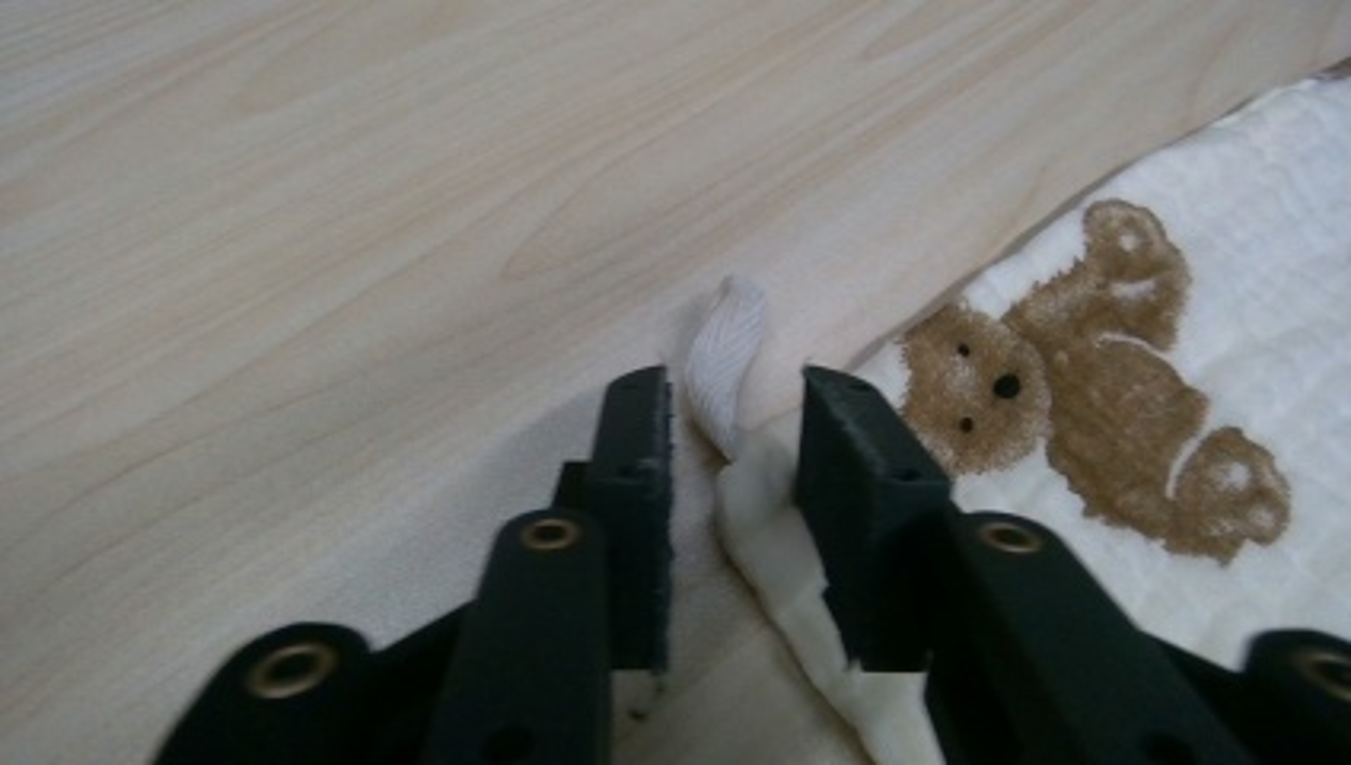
Does the small white loop tag have a width larger than 0.024 meters?
Answer:
No
Which has the larger distance to the camera, the cloth or the small white loop tag?
Answer:
The cloth
